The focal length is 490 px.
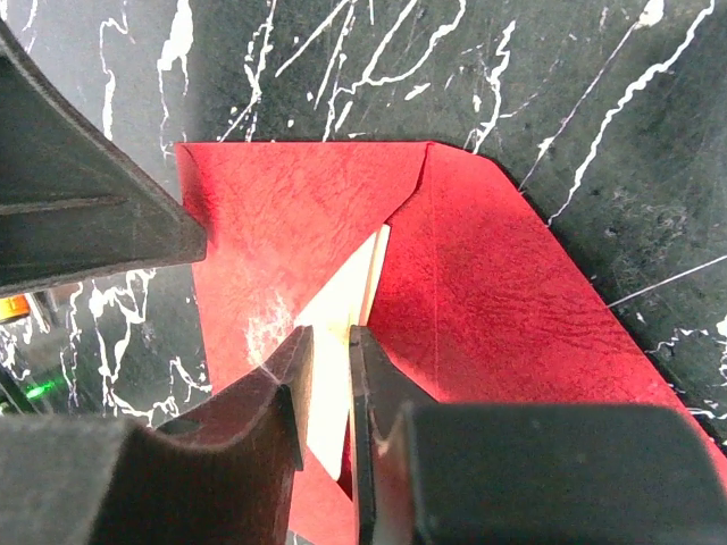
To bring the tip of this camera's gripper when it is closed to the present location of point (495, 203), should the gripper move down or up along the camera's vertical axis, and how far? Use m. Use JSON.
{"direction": "up", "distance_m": 0.036}

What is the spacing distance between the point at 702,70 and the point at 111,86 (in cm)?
20.1

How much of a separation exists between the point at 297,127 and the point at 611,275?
9.7cm

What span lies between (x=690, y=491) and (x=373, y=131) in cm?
11.9

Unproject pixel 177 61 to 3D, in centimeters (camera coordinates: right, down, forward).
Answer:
(-6.6, -7.5, 17.3)

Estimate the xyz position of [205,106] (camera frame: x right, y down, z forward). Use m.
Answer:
(-0.056, -0.058, 0.172)

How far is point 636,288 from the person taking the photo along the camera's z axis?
111 mm

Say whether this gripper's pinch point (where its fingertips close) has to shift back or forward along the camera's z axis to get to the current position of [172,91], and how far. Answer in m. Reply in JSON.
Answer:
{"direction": "forward", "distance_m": 0.030}

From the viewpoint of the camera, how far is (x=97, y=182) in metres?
0.142

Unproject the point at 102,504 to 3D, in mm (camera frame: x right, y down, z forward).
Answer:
(-16, 14, 30)

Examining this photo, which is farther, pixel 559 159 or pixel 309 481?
pixel 309 481

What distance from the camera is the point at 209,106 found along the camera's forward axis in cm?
17.0

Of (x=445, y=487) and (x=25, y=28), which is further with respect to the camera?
(x=25, y=28)

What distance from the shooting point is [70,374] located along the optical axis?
0.325 meters

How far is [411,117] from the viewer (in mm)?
129

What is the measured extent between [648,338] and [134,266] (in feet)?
0.480

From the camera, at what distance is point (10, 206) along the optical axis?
12.3 cm

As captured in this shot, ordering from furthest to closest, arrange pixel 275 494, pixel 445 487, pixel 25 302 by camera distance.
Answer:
pixel 25 302, pixel 275 494, pixel 445 487

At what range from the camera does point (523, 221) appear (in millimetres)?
118

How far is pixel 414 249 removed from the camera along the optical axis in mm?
138

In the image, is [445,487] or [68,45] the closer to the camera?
[445,487]

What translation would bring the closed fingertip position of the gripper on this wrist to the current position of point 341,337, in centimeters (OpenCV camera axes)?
(0.3, 0.2, 1.0)

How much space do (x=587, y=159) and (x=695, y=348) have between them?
0.047 meters

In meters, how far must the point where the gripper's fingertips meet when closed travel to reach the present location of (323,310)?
0.014

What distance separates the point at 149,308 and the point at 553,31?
208 mm

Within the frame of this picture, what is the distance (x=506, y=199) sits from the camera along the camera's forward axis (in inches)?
4.68

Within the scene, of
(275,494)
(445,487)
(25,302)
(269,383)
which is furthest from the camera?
(25,302)
